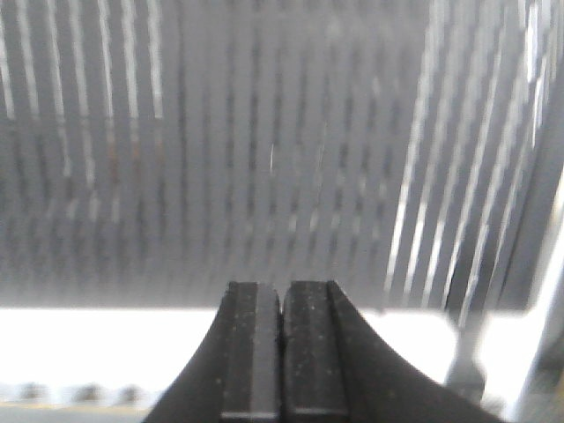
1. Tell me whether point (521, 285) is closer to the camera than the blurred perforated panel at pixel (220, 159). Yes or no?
No
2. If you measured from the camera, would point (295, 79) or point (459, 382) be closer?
Point (295, 79)
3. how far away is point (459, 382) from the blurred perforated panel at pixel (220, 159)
10.0 in
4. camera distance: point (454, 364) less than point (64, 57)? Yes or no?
No
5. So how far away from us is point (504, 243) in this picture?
13.3 in
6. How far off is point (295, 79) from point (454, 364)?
9.8 in
